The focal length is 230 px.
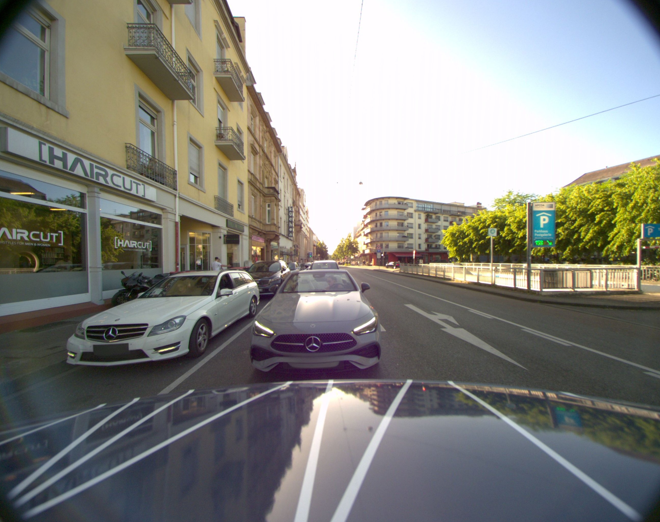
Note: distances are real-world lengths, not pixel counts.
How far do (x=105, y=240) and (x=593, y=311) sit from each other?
47500 mm

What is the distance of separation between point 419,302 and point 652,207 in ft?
49.1

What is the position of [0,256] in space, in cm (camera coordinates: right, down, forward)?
(-1191, -14, 849)

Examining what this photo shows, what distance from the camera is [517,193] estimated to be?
42384 mm

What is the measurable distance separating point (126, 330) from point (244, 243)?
15520 millimetres

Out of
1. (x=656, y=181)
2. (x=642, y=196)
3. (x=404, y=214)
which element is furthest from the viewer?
(x=404, y=214)

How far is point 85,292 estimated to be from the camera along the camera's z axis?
262 inches

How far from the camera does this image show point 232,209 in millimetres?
15806

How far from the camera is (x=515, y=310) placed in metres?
7.88

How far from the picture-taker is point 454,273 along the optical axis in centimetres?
1612

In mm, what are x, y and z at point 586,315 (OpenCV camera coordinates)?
(7867, 1681, 7051)

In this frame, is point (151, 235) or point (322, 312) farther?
point (151, 235)

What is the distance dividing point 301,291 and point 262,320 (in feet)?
6.68

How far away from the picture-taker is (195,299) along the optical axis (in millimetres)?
4682

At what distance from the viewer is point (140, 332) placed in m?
3.36

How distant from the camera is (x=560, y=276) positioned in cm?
936

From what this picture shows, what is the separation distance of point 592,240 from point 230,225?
88.1 feet

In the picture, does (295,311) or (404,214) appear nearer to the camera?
(295,311)

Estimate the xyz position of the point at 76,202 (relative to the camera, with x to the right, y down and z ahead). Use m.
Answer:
(-7.12, -1.64, 6.60)

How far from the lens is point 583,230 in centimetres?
1790

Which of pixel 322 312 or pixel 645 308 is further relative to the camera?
pixel 645 308

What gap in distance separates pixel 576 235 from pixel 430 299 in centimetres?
1798

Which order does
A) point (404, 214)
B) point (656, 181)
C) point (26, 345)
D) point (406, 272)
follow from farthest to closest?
1. point (404, 214)
2. point (406, 272)
3. point (656, 181)
4. point (26, 345)
